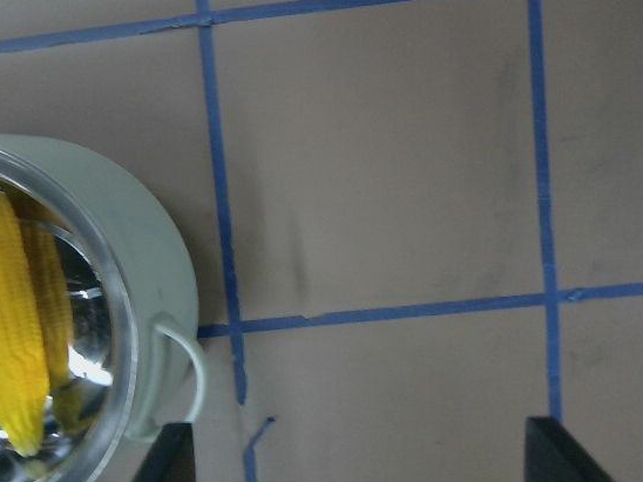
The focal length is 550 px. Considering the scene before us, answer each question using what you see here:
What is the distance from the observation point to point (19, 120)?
41.2 centimetres

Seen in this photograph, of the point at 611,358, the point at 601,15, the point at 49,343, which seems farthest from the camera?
the point at 611,358

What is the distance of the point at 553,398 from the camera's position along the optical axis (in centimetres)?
42.4

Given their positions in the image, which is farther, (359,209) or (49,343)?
(359,209)

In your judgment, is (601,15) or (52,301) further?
(601,15)

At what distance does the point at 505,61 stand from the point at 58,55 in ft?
1.090

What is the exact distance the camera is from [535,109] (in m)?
0.400

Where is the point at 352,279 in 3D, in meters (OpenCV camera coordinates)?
(0.024, 0.030, 0.418)

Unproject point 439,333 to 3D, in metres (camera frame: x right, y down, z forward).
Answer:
(0.091, 0.071, 0.421)

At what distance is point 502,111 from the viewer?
40.1 centimetres

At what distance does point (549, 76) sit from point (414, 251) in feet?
0.526

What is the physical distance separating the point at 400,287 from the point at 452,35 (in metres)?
0.190

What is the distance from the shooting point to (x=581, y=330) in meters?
0.417

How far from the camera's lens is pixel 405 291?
418 mm

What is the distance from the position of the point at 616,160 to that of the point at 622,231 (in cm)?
5.3

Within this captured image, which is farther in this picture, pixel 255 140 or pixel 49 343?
pixel 255 140

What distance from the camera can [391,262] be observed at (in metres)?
0.416

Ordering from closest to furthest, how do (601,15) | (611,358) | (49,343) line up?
1. (49,343)
2. (601,15)
3. (611,358)

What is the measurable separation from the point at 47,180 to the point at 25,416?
0.508 ft

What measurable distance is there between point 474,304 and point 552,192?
10.1 centimetres

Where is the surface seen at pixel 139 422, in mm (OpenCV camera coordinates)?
(-102, 102, 304)

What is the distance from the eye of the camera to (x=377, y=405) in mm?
429

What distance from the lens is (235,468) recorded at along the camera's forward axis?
0.438 metres
